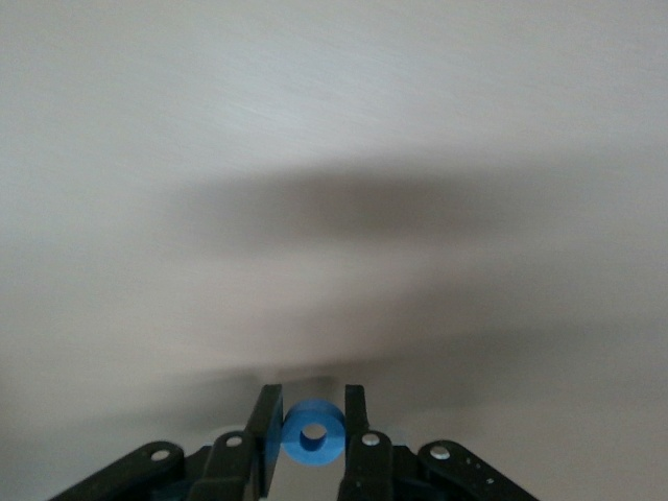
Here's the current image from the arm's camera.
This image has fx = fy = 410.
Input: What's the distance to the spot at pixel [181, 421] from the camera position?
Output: The spot at pixel [181, 421] sits about 17.7 centimeters away.
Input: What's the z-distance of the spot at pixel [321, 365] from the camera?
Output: 16.9 centimeters from the camera.
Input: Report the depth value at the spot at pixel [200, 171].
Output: Approximately 15.2 centimeters.
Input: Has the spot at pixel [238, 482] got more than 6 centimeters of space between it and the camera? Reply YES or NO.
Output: YES.
